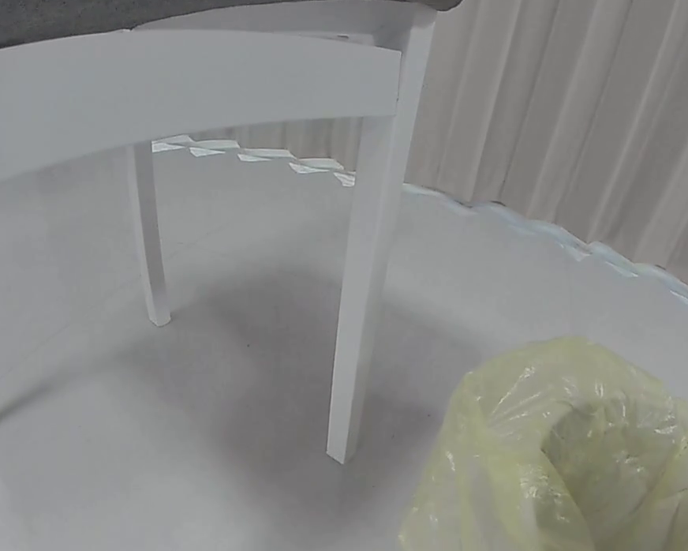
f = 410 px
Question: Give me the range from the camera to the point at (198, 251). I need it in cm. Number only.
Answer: 84.6

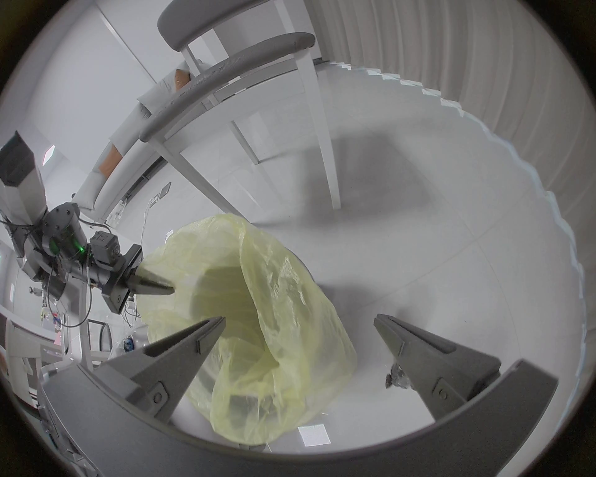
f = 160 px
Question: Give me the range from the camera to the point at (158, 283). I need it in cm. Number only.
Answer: 16.7

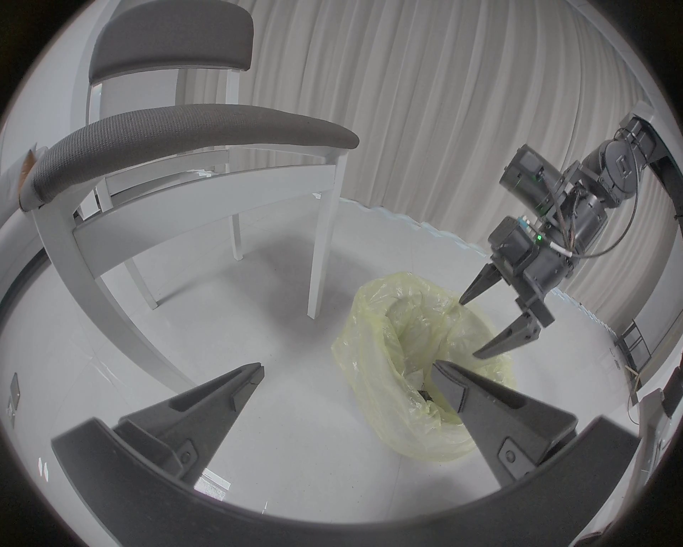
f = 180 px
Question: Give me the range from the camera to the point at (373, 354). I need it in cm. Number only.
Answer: 20.3

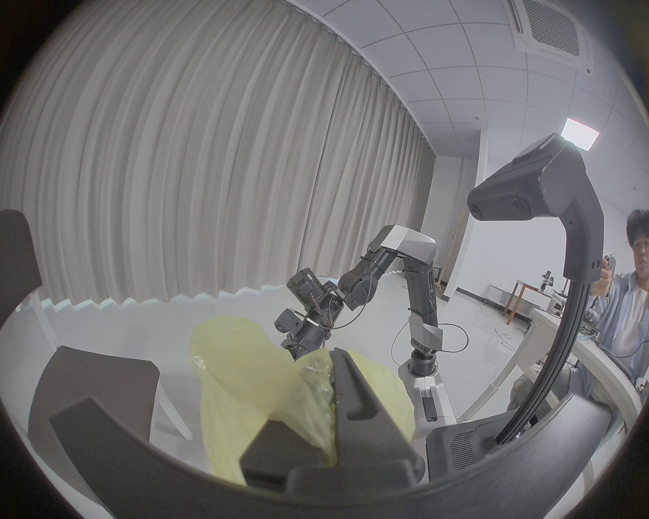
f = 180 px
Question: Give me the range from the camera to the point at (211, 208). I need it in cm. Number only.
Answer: 108.4

